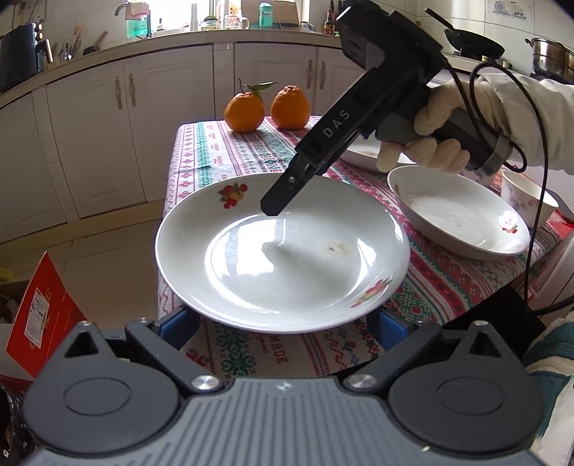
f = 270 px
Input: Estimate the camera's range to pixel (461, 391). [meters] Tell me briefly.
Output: Looking through the camera, pixel (461, 391) is about 0.047 meters away.
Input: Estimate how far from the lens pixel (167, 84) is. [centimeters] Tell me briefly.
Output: In camera coordinates, pixel (167, 84) has a depth of 86.4 centimeters.
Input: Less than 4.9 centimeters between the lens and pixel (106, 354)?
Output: no
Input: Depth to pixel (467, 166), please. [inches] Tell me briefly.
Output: From where the picture was taken, pixel (467, 166) is about 7.2 inches away.
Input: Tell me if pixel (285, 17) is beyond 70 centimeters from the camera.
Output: yes
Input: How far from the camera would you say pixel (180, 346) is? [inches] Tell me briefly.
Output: The estimated depth of pixel (180, 346) from the camera is 4.5 inches.
